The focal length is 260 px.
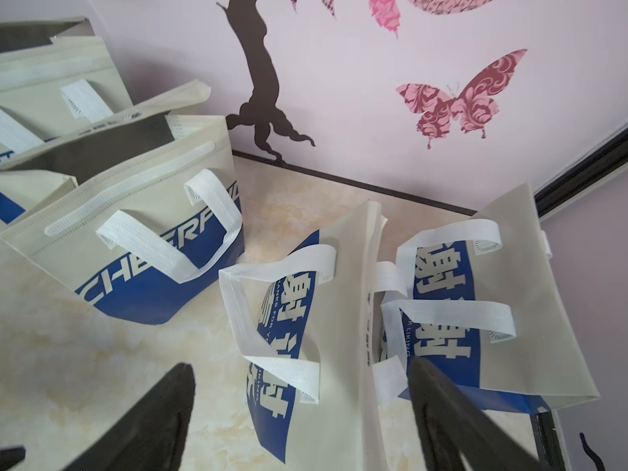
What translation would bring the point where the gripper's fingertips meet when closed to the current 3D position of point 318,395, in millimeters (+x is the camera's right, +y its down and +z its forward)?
(7, 64, 105)

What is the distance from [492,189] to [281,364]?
612mm

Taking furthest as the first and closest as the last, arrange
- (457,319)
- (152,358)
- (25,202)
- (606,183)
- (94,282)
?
(606,183) → (152,358) → (457,319) → (94,282) → (25,202)

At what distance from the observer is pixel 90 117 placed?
269 mm

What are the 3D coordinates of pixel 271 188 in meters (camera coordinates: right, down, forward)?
(-0.095, -0.098, 0.572)

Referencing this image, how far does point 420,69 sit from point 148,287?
49.8 centimetres

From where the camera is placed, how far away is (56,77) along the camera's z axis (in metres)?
0.24

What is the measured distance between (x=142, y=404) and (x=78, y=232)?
0.21m

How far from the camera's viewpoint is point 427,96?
465 millimetres

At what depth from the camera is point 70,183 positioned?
0.689 ft

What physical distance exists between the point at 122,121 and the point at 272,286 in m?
0.26

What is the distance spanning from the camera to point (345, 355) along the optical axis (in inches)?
7.79

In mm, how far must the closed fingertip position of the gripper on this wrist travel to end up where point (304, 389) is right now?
124

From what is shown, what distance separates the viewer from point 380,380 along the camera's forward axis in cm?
21.8

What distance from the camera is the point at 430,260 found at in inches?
14.59

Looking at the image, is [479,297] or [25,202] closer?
[25,202]

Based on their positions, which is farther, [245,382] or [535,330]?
[245,382]

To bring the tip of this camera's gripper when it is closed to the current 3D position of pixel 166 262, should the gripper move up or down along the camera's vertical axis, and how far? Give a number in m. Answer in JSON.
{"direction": "up", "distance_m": 0.022}

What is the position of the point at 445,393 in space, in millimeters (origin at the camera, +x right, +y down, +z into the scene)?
(37, 42, 79)

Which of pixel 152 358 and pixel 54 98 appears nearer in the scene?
pixel 54 98

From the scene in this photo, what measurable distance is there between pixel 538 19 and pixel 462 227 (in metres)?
0.29

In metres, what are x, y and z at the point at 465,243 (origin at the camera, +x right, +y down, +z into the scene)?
(0.187, 0.008, 0.338)

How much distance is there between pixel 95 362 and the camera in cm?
36.9

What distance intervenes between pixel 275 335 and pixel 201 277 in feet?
0.47

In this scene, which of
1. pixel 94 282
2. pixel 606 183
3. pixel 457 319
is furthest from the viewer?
pixel 606 183

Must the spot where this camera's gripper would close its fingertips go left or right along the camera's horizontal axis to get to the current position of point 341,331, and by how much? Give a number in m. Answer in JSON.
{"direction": "right", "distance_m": 0.025}

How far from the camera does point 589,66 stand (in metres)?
0.40
